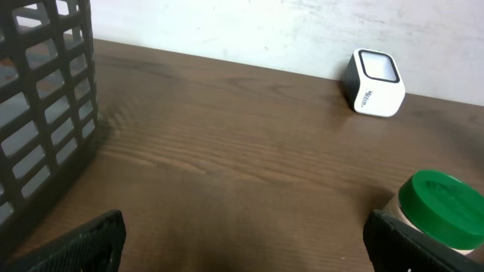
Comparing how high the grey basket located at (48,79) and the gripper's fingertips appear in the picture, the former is higher.
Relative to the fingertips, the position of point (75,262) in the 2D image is lower.
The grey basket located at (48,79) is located 18.5 cm from the end effector's fingertips.
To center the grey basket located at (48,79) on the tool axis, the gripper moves 14.6 cm to the left and 3.0 cm up.
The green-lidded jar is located 18.6 cm from the end effector's fingertips.
